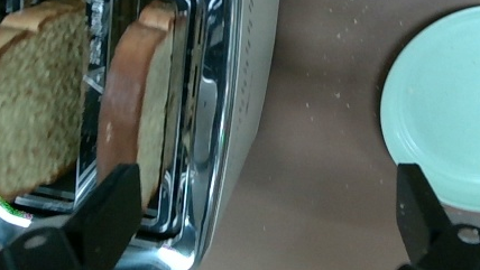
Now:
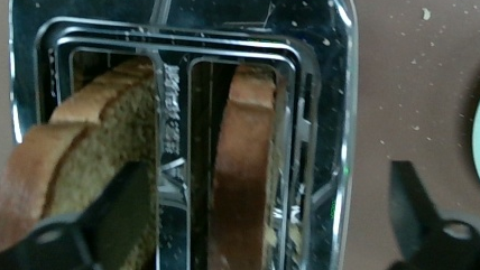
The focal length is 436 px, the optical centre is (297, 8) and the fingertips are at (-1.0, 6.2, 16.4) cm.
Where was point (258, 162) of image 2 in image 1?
[142, 60]
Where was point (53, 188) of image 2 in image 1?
out of view
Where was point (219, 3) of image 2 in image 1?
out of view
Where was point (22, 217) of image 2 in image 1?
out of view
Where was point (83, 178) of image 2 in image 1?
[20, 70]
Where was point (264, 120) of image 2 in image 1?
[155, 34]
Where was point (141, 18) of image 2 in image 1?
out of view
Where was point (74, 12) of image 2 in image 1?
out of view
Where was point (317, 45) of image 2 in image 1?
out of view
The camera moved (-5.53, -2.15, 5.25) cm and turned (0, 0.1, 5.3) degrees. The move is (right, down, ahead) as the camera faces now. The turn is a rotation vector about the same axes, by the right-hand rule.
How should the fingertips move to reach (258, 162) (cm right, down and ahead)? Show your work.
Match in image 1: (142, 60)
Lens distortion: small
With the camera's turn undone = (142, 60) rotated by (0, -0.1, -5.3) degrees = (147, 74)
Shift in x = 147 − 258 = -111 px
Pixels from centre = 147 − 297 = -150 px
Depth = (focal length × move right − pixels from centre × move ahead) / shift = (436 × (-5.53) − (-150) × 5.25) / (-111) = (-2411.08 − (-787.5)) / (-111) = -1623.58 / (-111) = 14.6 cm
Right of the camera = (x − centre x) × depth / focal length = (258 − 297) × 14.6 / 436 = -1.3 cm
Down from the camera = (y − centre y) × depth / focal length = (162 − 8) × 14.6 / 436 = 5.2 cm
Offset = (right, down, depth) − fingertips = (-1.3, 5.2, 14.6) − (-1.0, 6.2, 16.4) = (-0.3, -1.0, -1.8) cm
Between the fingers? maybe
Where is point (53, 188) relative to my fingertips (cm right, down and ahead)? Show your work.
Match in image 1: out of view, so can't triangulate
Depth ≈ 15.2 cm
Right of the camera ≈ -8.6 cm
Down from the camera ≈ 6.4 cm
Offset = (right, down, depth) − fingertips = (-8.6, 6.4, 15.2) − (-1.0, 6.2, 16.4) = (-7.6, 0.2, -1.2) cm
Between the fingers? no
